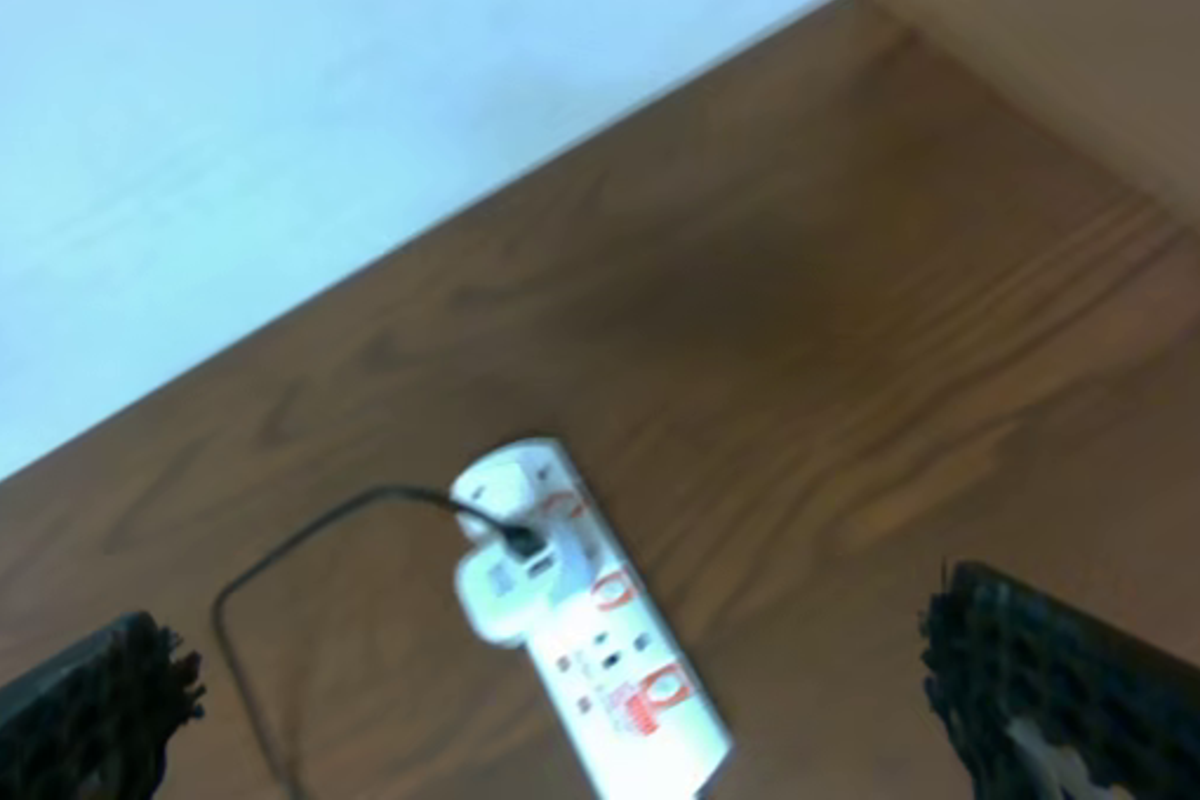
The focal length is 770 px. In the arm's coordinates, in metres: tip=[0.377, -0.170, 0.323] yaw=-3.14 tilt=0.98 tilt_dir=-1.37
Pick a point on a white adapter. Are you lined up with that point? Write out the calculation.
White adapter: at (563, 603)
Where the gripper would land if it went straight down: (711, 768)
Gap right in the image ≈ -0.064 m
Gap up in the image ≈ 0.074 m
Image right, in the arm's axes = (cos(yaw), sin(yaw)) = (cos(-3.14), sin(-3.14)) = (-1.000, -0.002)
Image up, in the arm's axes = (-sin(yaw), cos(yaw)) = (0.002, -1.000)
Move = gap right × image right + gap up × image up = -0.064 × (-1.000, -0.002) + 0.074 × (0.002, -1.000) = (0.064, -0.074) m
New position = tip + move = (0.377, -0.170) + (0.064, -0.074) = (0.441, -0.244) m
Distance to move = √(0.064² + (-0.074)²) = 0.098 m
Lined up (within 0.02 m)? 0.098 ≥ 0.02, so no
